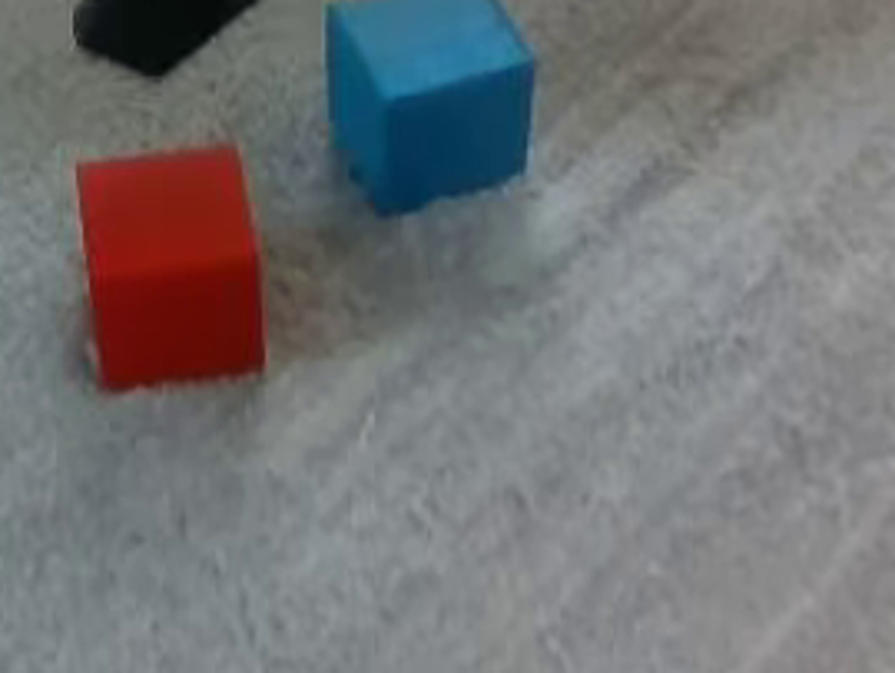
> From this view, does the red cube at (164, 217) appear narrower than 7 centimetres? (yes/no)
yes
> Image-space vertical direction needed to move the blue cube at (429, 58) onto the red cube at (164, 217): up or down?
down
> Compared with the red cube at (164, 217), is the blue cube at (429, 58) on the right or the left in the picture?
right
